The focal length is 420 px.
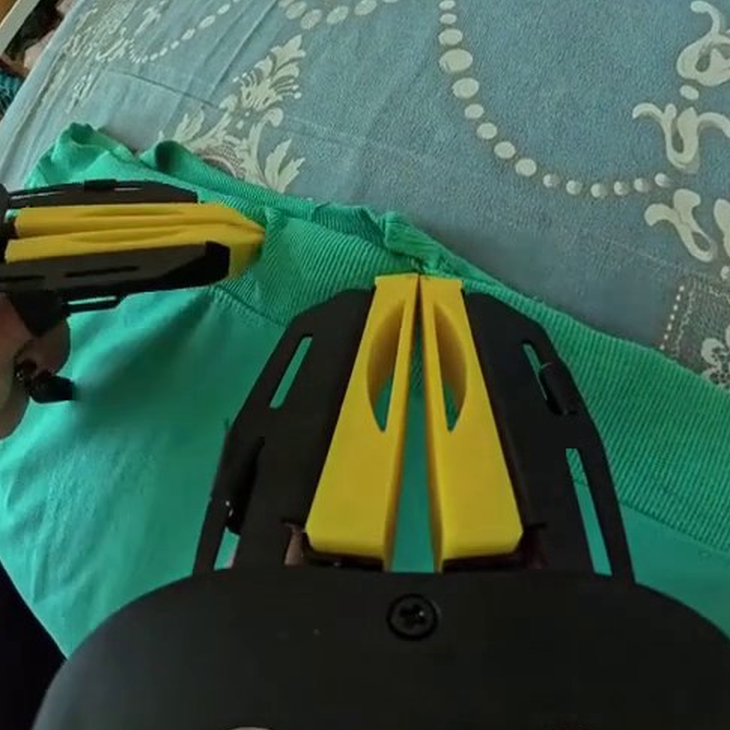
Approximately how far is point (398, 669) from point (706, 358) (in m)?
0.21

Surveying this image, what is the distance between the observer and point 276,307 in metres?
0.24

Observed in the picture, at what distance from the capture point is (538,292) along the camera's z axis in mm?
208

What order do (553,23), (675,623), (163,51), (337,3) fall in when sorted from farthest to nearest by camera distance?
(163,51), (337,3), (553,23), (675,623)

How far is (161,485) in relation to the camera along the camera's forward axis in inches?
10.60

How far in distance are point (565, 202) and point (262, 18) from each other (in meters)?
0.34

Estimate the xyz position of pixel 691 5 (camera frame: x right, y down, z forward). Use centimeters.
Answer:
(23.1, -24.7, 16.4)

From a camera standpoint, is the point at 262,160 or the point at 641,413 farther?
the point at 262,160

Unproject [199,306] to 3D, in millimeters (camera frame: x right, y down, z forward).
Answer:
(-111, -36, 269)

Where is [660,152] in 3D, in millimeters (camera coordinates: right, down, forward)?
(170, -117, 182)

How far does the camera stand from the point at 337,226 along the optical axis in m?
0.24

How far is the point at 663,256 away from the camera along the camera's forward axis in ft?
0.60

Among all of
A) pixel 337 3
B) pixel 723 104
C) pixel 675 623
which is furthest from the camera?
pixel 337 3

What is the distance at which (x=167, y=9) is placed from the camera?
1.266ft

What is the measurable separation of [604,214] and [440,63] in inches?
6.22

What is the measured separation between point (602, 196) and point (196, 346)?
0.27 metres

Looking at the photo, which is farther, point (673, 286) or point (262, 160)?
point (262, 160)

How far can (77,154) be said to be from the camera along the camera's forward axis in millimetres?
349

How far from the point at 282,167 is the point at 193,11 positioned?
1.038ft

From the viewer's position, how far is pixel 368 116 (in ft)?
0.84

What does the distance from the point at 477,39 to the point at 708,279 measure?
0.728 feet

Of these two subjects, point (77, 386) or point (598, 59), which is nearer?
point (598, 59)

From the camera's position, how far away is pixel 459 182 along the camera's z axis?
0.750 feet
